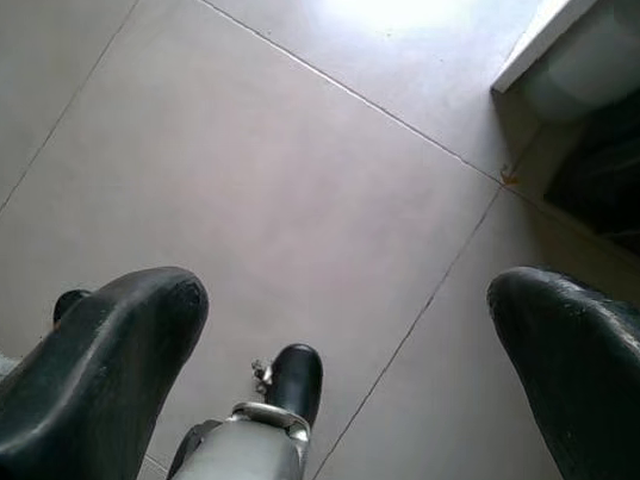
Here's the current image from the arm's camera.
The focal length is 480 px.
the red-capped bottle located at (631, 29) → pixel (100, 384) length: 55.0 cm
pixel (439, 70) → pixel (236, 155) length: 30.1 cm
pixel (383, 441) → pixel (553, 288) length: 63.1 cm
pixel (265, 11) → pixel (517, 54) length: 34.4 cm
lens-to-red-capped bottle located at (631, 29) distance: 45.6 cm
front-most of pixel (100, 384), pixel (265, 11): Pixel (100, 384)
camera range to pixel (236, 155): 67.7 cm
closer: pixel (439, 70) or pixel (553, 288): Pixel (553, 288)
